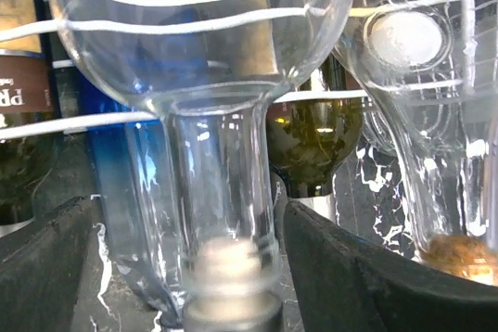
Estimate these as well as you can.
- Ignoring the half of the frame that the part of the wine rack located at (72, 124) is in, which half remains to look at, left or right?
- right
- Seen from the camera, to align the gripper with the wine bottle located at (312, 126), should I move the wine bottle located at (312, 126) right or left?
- left
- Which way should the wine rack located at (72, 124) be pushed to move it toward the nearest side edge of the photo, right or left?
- left
